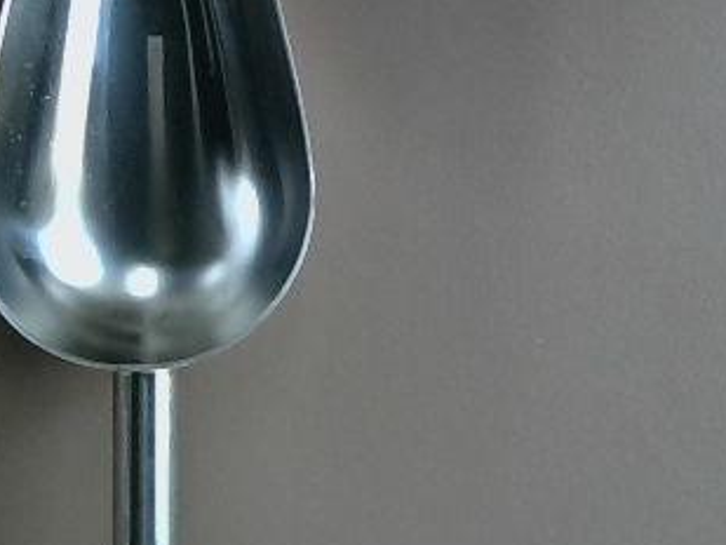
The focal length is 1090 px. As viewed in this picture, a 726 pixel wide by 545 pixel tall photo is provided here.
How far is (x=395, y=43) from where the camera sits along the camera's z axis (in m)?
0.339

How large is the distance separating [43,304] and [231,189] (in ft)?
0.203

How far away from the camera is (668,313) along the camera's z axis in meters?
0.350

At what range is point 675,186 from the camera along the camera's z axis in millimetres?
347

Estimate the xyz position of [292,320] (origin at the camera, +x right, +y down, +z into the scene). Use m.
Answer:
(-0.022, 0.015, 0.343)

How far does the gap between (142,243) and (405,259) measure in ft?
0.275

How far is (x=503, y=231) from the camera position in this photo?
34.5cm

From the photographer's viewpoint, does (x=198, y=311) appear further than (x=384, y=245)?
No

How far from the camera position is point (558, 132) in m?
0.344

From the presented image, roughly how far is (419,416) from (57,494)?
0.116 metres

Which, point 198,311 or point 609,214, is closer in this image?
point 198,311

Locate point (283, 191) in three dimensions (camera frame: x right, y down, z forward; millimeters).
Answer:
(-23, -23, 312)

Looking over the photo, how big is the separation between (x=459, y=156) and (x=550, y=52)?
0.143ft

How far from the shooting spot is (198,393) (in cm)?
34.3

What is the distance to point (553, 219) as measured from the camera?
1.134 ft

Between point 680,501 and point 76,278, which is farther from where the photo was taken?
point 680,501

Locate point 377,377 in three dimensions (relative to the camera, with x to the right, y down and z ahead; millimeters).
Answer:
(4, 33, 346)

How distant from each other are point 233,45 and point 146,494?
0.430 feet

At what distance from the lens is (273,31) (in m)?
0.311

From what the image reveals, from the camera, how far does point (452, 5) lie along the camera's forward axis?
339 millimetres

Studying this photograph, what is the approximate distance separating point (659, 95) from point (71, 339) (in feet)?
0.638
